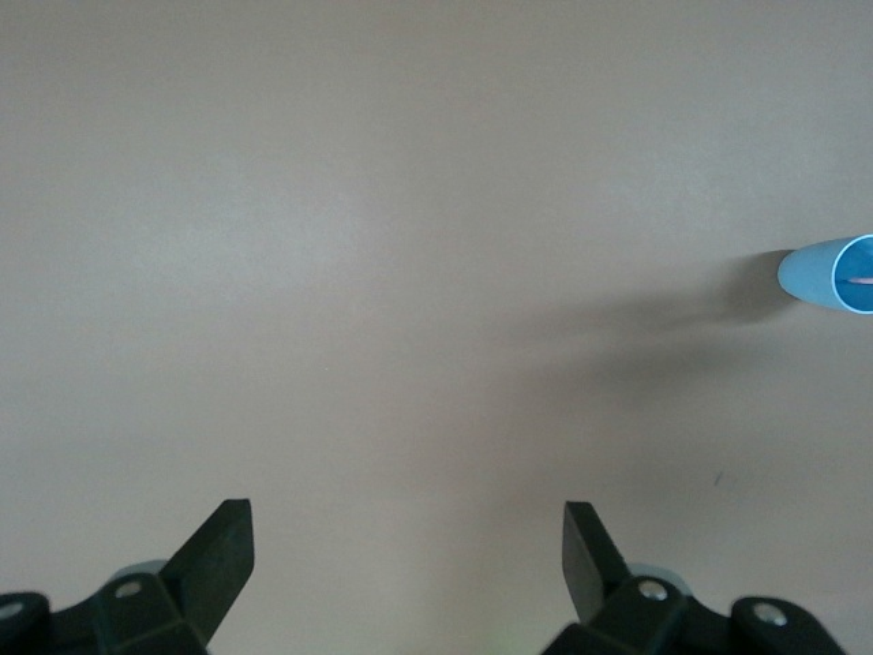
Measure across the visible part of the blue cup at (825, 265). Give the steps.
Real span ≈ 6.8 cm
Endpoints: (825, 242), (825, 306)
Apparent span = 306 - 242 = 64 px
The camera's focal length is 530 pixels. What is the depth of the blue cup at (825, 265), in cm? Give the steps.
Depth = focal length · real span / apparent span = 530 · 6.8 / 64 = 56.3 cm
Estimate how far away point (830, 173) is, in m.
0.604
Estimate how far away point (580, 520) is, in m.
0.136
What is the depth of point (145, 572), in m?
0.111
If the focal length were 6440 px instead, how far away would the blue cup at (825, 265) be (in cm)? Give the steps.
Depth = focal length · real span / apparent span = 6440 · 6.8 / 64 = 684.2 cm
